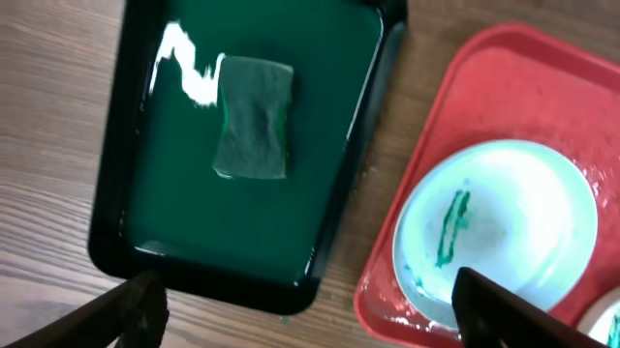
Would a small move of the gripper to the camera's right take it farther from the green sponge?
Yes.
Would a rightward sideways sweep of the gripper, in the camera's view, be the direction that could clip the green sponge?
No.
